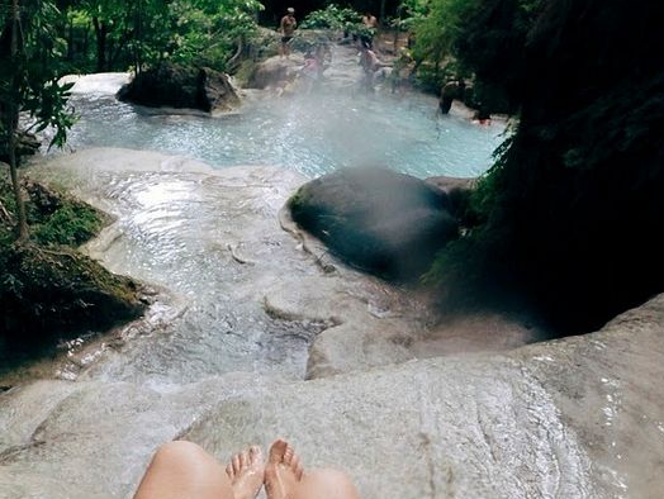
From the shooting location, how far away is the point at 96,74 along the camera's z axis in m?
18.3

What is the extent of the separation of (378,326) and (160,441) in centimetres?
299

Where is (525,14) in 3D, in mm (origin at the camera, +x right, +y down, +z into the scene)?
(1470, -1777, 5488)

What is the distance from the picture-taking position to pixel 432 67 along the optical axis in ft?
21.9

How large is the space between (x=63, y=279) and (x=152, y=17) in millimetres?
11119

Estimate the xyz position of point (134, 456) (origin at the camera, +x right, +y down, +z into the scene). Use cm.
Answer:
(-81, 85, 285)

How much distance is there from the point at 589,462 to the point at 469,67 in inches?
169

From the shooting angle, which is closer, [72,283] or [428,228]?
[72,283]

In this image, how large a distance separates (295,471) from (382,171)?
6.53 meters

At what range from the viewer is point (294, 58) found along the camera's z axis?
19.1 meters

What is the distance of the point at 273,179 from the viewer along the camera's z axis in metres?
10.1

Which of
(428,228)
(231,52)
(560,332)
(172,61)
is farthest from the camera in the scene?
(231,52)

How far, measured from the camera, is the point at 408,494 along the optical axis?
2323 millimetres

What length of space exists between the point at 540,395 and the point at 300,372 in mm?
2623

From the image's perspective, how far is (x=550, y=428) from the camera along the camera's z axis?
2.60 metres

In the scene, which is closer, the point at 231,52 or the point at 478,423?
the point at 478,423

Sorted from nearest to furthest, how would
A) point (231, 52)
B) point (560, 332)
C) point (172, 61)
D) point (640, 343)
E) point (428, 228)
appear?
point (640, 343)
point (560, 332)
point (428, 228)
point (172, 61)
point (231, 52)

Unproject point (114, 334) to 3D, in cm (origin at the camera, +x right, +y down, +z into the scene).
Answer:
(-175, 70, 566)

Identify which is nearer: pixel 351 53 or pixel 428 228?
pixel 428 228

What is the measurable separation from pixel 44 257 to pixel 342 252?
3.15 meters

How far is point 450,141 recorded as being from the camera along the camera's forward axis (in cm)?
1435

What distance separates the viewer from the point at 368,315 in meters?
6.11

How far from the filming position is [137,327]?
577cm
